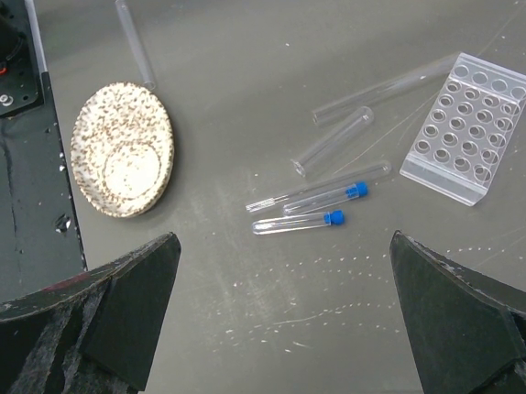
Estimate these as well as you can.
Which edge of the image, right or left, is the gripper closer to than the long thin tube at 378,169 is?
=> left
When packing items in order from the camera's right side to its left side, would the gripper be packed before the long thin tube at 378,169?
=> no
Suppose the picture is rotated 270 degrees clockwise. Is the test tube at 355,124 then in the top or bottom half?
=> top
